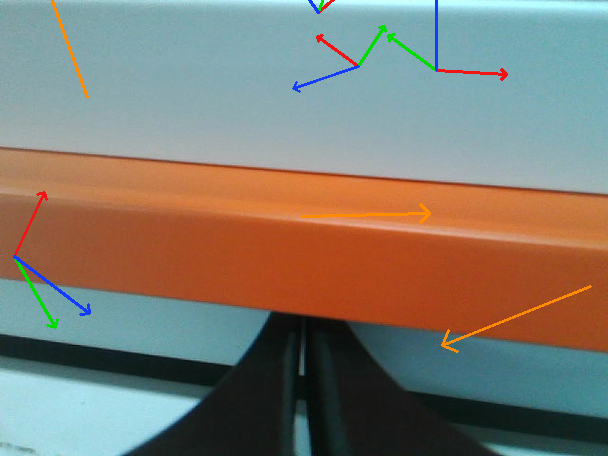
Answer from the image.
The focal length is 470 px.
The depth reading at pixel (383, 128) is 9 centimetres.
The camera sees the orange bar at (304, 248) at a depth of 9 centimetres.
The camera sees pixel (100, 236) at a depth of 9 centimetres.
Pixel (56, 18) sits 9 centimetres from the camera.
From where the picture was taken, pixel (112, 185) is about 10 centimetres away.
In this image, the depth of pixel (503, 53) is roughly 8 centimetres.
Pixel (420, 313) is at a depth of 8 centimetres.
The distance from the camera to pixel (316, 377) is 10 centimetres.
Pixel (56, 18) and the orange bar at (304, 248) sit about 7 centimetres from each other.
